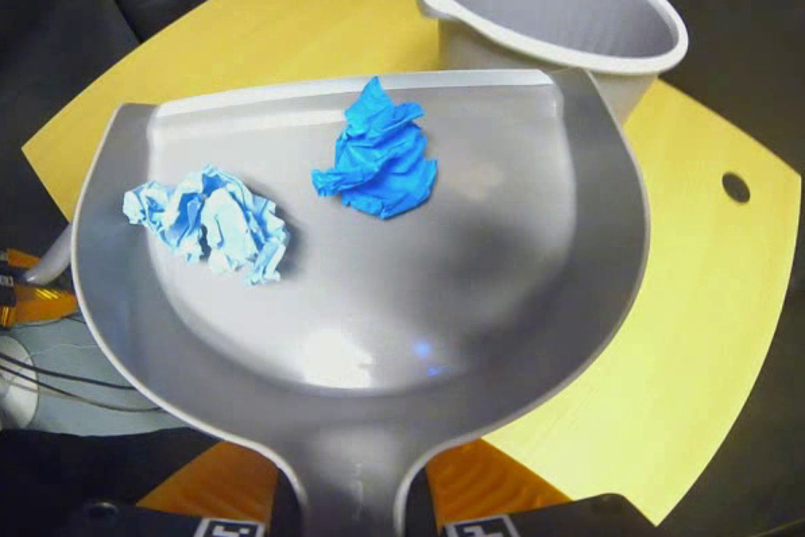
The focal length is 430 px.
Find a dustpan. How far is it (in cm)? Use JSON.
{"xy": [362, 270], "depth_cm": 16.3}
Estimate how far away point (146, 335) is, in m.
0.138
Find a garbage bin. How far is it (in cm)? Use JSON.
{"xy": [552, 11], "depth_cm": 32.4}
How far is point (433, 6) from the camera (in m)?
0.241
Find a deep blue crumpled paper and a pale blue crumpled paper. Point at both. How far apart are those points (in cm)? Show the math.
Deep blue crumpled paper: pixel (379, 153), depth ≈ 16.6 cm
Pale blue crumpled paper: pixel (209, 221), depth ≈ 16.7 cm
Difference in the image plane ≈ 7.4 cm
Depth difference = 16.7 − 16.6 = 0.1 cm
Straight-line distance = √(difference in the image plane² + depth difference²) = √(7.4² + 0.1²) = 7.4 cm
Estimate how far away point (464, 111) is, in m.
0.174
